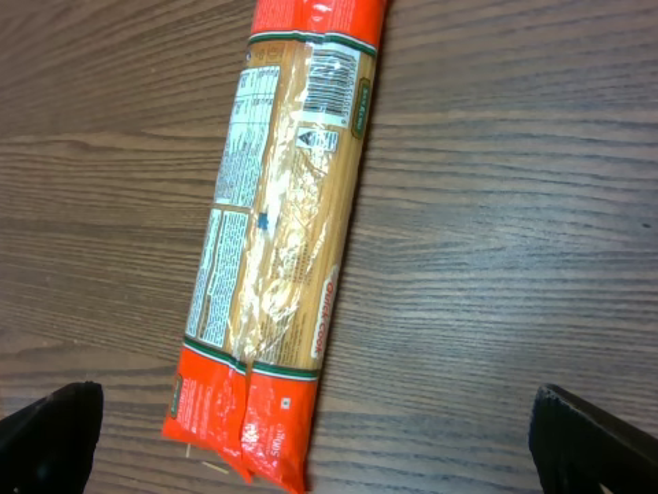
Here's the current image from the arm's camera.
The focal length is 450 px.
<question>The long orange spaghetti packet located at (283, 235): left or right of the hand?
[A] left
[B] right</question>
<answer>[A] left</answer>
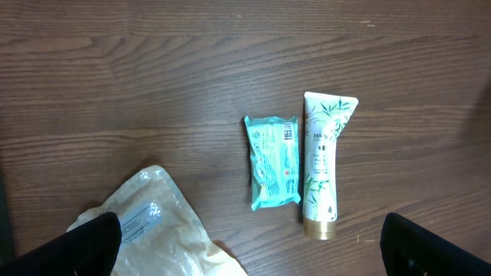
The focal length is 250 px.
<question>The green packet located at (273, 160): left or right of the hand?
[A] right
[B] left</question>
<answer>[A] right</answer>
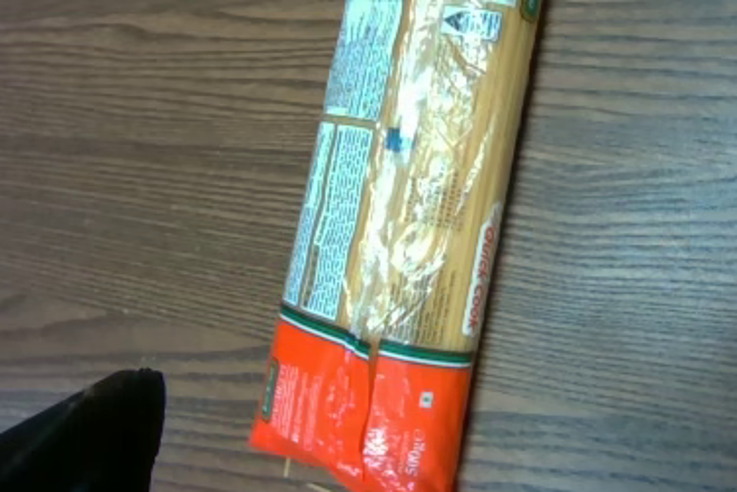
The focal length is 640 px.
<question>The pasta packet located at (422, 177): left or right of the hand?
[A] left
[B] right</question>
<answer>[A] left</answer>
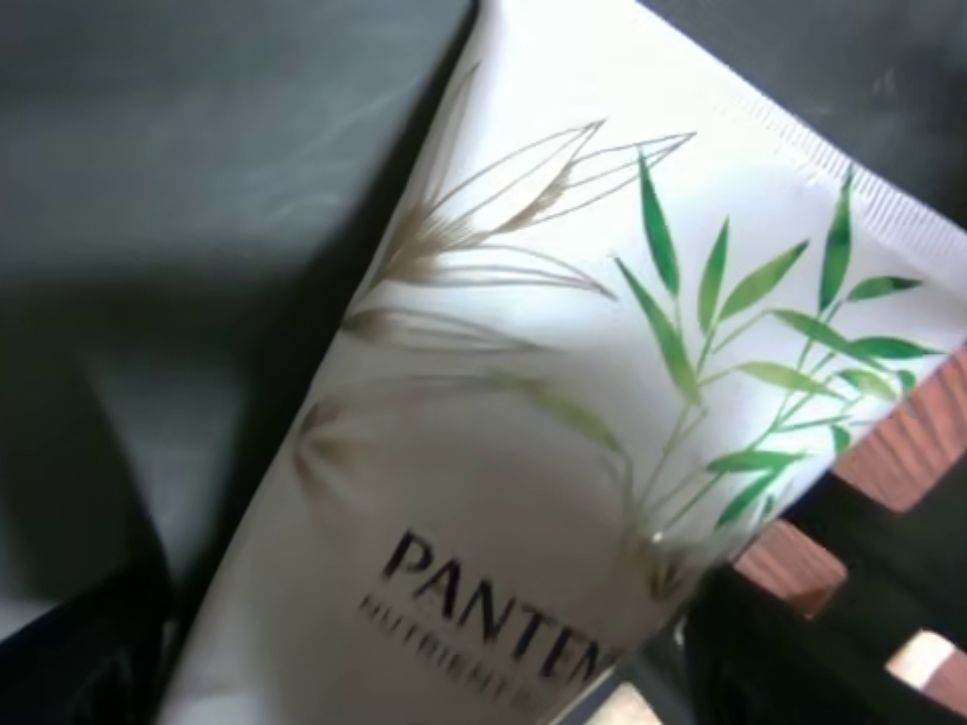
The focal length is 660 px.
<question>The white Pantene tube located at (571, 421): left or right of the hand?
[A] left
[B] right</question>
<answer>[B] right</answer>
